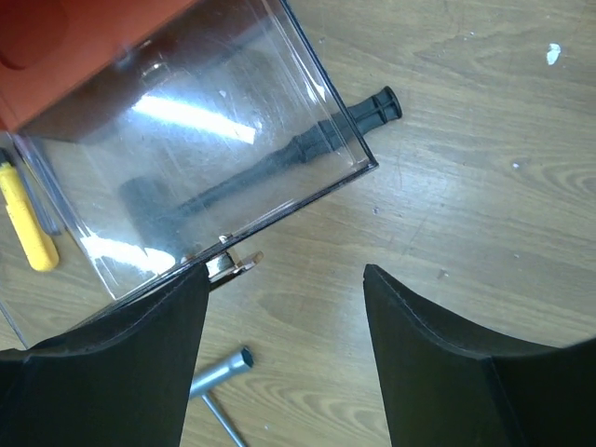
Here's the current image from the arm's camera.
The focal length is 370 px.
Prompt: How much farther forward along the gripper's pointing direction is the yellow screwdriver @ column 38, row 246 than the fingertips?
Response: Approximately 0.087 metres

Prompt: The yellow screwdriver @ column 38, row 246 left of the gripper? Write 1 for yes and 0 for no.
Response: 1

